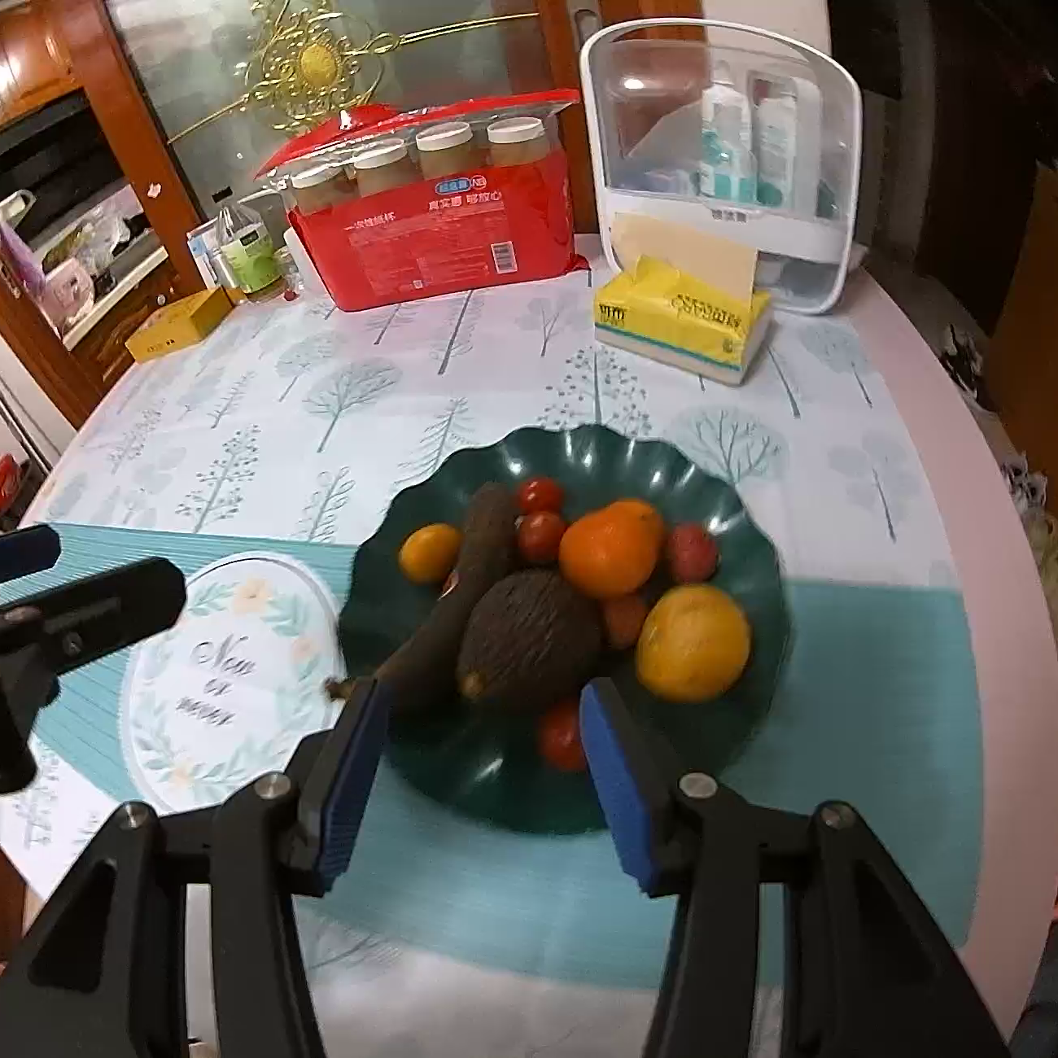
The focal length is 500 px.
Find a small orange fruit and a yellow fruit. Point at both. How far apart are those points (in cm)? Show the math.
Small orange fruit: at (609, 548), depth ≈ 21.9 cm
Yellow fruit: at (695, 640), depth ≈ 19.3 cm
Difference across the image ≈ 5.0 cm
Depth difference = 21.9 - 19.3 = 2.6 cm
Distance = sqrt(difference across the image^2 + depth difference^2) = sqrt(5.0^2 + 2.6^2) = 5.6 cm
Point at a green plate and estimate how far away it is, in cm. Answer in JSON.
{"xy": [478, 766], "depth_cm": 22.4}
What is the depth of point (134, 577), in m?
0.094
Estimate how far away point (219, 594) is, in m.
0.329
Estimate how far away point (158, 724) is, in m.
0.280
